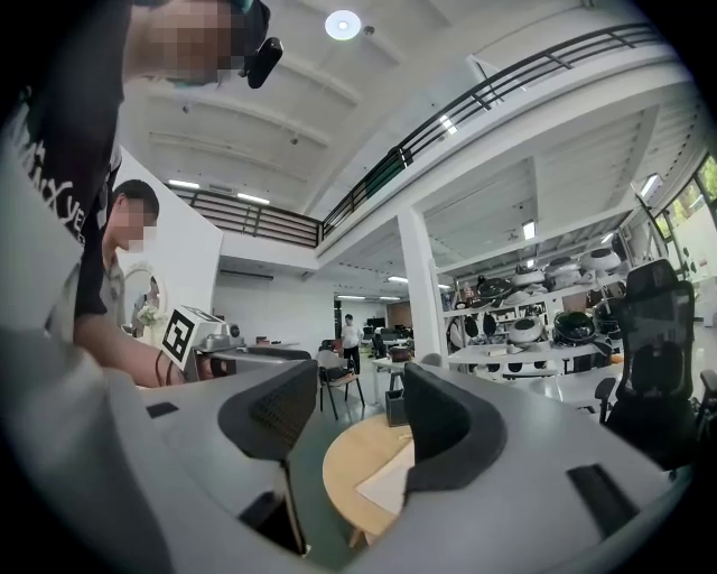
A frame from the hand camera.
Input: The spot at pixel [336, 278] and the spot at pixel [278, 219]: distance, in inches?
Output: Approx. 96.8in
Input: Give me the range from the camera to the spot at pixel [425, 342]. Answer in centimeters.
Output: Approx. 151.4cm
